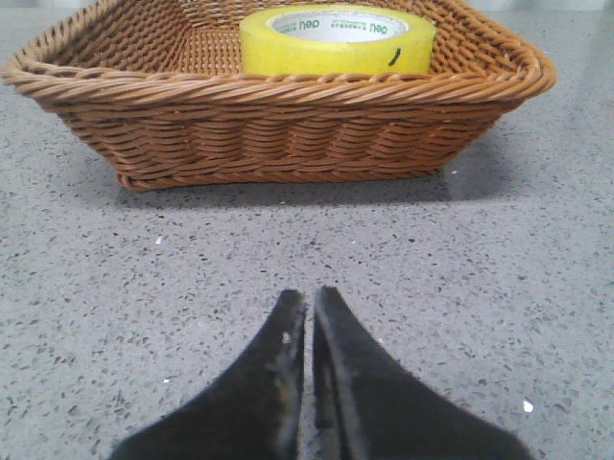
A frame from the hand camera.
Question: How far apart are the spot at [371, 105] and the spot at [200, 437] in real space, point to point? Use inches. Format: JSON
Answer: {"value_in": 6.5}

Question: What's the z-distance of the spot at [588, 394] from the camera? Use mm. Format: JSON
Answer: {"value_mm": 152}

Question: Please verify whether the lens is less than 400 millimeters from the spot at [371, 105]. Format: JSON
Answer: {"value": true}

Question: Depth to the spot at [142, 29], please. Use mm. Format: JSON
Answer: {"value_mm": 343}

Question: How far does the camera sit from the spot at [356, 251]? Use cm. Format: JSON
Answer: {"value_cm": 20.7}

